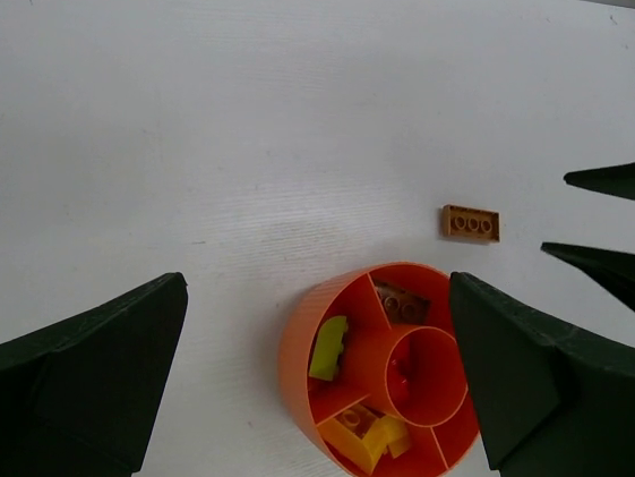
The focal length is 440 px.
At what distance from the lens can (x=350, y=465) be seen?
0.951 feet

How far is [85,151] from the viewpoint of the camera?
1.106 ft

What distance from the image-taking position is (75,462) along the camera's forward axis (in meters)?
0.089

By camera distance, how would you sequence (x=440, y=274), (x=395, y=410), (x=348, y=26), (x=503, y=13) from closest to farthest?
1. (x=395, y=410)
2. (x=440, y=274)
3. (x=348, y=26)
4. (x=503, y=13)

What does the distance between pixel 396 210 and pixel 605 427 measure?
14.41 inches

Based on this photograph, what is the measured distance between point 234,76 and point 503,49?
32.6 cm

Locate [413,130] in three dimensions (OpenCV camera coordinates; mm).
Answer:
(98, -109, 446)

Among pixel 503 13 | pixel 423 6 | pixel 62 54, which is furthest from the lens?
pixel 503 13

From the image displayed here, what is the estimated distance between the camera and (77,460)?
0.295 feet

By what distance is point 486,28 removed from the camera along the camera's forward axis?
505mm

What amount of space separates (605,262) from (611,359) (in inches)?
9.18

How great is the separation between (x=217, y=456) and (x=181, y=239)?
168mm

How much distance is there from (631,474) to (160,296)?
0.116 meters

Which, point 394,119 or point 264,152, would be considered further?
point 394,119

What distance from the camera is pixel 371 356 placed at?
0.288 meters

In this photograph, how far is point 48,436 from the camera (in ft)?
0.265

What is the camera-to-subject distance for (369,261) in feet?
1.334

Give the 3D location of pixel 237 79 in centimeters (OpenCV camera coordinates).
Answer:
(-7.0, -13.9, 38.8)

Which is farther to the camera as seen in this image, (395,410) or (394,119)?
(394,119)

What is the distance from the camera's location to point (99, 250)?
0.331m

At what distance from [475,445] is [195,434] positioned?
26.1 centimetres

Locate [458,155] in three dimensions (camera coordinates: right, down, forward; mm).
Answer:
(149, -87, 461)

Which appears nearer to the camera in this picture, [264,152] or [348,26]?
[264,152]
